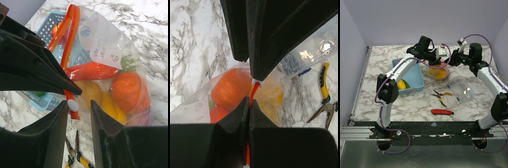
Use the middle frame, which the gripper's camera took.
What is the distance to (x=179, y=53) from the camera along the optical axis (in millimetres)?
408

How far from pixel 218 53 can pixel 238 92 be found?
0.636ft

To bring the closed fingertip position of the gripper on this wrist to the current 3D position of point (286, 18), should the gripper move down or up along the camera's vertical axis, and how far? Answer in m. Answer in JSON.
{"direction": "up", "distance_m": 0.059}

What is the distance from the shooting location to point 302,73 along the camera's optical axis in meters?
0.30

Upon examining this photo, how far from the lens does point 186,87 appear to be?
1.269 ft

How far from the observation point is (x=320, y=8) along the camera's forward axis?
3.30 inches

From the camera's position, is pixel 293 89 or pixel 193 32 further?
pixel 193 32

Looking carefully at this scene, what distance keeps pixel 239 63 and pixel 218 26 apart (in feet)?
0.44

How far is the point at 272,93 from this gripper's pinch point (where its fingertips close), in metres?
0.12

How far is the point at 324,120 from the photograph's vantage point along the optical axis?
0.31 meters

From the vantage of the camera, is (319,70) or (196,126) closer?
(196,126)

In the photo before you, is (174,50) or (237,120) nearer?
(237,120)

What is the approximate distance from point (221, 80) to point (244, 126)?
0.17 m

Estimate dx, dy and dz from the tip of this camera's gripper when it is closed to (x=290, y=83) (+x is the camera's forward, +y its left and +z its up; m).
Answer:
(0.190, -0.096, 0.021)

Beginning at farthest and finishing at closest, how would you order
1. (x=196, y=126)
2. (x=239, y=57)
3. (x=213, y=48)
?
(x=213, y=48) > (x=239, y=57) > (x=196, y=126)

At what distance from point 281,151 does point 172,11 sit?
54.4 centimetres

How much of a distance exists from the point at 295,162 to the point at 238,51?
100mm

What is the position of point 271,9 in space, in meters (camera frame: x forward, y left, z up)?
(0.072, -0.009, 0.039)

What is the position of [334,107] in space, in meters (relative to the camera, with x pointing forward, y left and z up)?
(0.303, -0.180, -0.052)

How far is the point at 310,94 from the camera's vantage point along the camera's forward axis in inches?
12.87

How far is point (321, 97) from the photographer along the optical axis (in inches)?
12.65

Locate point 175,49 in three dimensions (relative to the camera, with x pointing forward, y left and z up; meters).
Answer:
(0.413, 0.238, 0.104)

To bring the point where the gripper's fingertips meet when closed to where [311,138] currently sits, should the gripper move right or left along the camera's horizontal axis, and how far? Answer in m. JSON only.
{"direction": "right", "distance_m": 0.018}

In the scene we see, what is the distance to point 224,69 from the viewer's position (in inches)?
14.77

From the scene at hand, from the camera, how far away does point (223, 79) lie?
0.24 meters

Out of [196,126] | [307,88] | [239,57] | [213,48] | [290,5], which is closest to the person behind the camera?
[196,126]

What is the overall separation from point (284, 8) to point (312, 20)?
0.02m
